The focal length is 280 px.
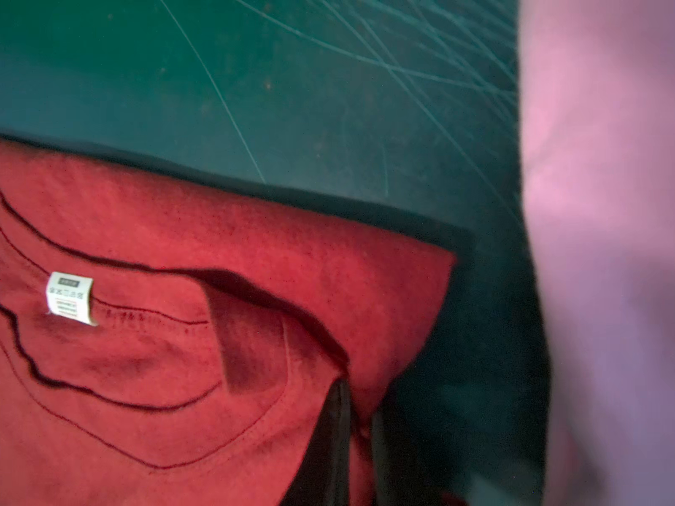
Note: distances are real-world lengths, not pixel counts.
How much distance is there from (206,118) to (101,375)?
118 millimetres

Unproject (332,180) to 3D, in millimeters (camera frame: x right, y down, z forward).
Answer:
(-1, -22, 90)

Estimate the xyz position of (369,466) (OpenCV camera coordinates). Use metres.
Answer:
(0.010, 0.062, 0.090)

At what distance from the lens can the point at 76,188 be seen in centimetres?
12.0

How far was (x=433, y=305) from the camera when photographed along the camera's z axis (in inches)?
3.28

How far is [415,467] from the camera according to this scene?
2.74 inches

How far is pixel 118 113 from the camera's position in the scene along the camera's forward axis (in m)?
0.118

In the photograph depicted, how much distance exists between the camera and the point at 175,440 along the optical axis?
124 mm

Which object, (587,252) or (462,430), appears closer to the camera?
(587,252)

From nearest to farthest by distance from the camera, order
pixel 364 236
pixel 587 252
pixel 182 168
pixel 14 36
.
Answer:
pixel 587 252 → pixel 364 236 → pixel 182 168 → pixel 14 36

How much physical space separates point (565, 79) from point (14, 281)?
0.755 feet

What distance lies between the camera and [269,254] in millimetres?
95

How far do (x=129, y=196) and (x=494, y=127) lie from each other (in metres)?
0.127

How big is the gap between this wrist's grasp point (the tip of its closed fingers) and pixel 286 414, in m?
0.028

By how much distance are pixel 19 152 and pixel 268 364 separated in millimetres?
146

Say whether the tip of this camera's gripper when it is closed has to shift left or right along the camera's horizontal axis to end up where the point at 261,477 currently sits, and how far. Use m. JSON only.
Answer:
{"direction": "left", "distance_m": 0.038}

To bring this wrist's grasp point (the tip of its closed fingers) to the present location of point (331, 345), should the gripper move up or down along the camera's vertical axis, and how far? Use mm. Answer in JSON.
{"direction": "up", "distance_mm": 20}

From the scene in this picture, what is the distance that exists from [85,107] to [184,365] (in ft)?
0.361

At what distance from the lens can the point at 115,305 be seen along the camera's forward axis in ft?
0.409

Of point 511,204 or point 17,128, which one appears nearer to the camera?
point 511,204

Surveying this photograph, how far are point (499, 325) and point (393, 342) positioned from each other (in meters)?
0.030

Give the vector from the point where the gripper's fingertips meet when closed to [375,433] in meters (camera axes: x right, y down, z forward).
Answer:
(0.002, 0.001, -0.012)

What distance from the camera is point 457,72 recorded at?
0.072 m

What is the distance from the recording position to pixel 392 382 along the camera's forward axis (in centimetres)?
9.4

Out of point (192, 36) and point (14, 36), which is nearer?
point (192, 36)

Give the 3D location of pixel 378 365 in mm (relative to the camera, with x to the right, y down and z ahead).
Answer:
(13, 32, 88)

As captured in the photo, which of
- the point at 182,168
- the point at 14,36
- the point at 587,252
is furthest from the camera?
the point at 14,36
